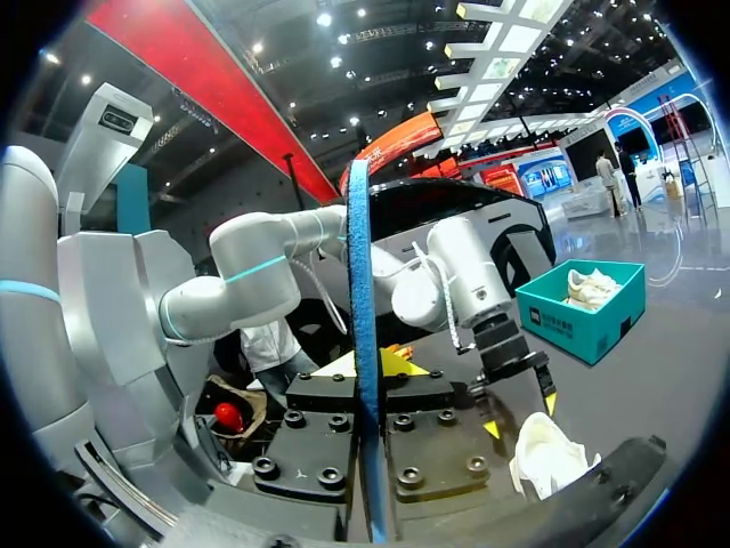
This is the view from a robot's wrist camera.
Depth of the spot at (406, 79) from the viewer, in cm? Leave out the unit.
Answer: 518.5
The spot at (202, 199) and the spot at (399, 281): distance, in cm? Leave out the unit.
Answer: 796.3
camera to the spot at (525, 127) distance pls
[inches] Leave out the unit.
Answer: 243.2
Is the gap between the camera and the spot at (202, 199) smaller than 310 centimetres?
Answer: nope
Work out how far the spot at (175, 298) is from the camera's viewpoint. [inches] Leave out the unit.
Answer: 13.6
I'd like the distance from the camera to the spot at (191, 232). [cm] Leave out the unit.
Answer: 593.2
